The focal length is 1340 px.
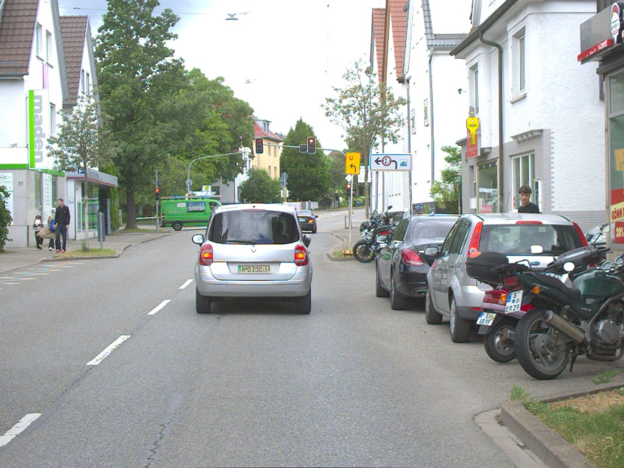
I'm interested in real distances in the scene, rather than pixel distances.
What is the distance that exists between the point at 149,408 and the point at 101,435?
3.90ft

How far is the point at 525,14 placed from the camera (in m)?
32.3

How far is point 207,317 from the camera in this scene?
18706 millimetres

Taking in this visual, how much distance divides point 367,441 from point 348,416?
1.07 metres

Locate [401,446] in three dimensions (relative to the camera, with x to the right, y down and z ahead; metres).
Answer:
(0.58, 1.36, 8.61)

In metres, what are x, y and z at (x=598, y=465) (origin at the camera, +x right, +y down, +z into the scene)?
(1.58, 1.27, 7.41)

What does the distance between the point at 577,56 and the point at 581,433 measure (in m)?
23.2

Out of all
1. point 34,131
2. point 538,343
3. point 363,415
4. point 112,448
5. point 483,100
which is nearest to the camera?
point 112,448

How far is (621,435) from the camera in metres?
8.36

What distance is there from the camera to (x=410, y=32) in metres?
63.7

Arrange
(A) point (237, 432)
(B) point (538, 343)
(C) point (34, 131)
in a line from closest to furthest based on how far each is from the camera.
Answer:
(A) point (237, 432) → (B) point (538, 343) → (C) point (34, 131)

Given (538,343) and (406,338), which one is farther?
(406,338)

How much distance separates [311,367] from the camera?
42.3 feet

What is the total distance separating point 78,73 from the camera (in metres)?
61.2

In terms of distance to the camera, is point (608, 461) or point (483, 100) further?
point (483, 100)

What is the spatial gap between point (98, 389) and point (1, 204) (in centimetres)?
3467

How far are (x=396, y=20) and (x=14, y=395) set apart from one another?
2697 inches

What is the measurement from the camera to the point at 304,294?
18.3 metres

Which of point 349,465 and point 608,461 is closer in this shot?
point 608,461

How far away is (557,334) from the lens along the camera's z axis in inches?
464

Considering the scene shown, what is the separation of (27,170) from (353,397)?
141ft

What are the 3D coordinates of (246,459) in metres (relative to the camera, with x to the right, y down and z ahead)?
(-0.40, 1.38, 8.24)

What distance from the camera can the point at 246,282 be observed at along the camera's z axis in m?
18.1
